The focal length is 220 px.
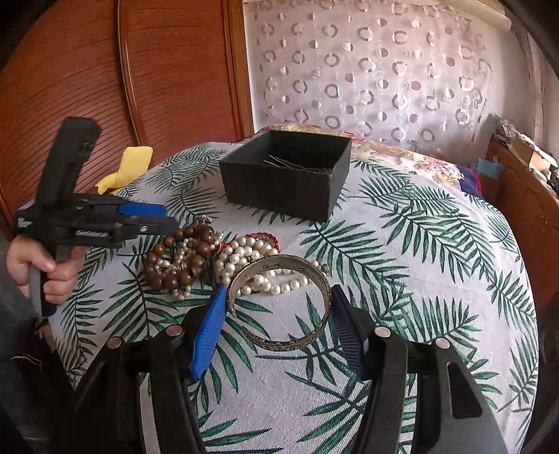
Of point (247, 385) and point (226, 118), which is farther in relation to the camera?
point (226, 118)

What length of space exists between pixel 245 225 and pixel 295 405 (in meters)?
0.17

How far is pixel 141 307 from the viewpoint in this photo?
15.6cm

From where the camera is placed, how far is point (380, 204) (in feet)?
0.78

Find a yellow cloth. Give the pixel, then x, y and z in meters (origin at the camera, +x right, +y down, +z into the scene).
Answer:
[129, 168], at (-0.468, -0.212, 0.534)

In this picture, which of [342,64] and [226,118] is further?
[342,64]

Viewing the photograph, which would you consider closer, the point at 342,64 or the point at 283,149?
the point at 283,149

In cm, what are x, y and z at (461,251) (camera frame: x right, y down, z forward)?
(19.9, 1.7, 17.1)

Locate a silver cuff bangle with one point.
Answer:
(293, 342)

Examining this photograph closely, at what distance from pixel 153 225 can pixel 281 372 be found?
6.25 inches

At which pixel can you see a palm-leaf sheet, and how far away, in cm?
[402, 262], 17.2 cm

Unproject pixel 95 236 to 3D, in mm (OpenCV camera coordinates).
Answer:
(-139, 1, 120)

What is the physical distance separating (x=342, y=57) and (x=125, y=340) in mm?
2180

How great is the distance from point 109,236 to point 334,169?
0.20 m

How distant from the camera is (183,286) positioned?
0.541ft

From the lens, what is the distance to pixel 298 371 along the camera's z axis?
11.7cm

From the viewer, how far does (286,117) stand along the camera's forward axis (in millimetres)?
2017

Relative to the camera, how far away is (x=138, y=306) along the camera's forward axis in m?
0.16

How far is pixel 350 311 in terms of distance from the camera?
0.09 m

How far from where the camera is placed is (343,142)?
261 mm
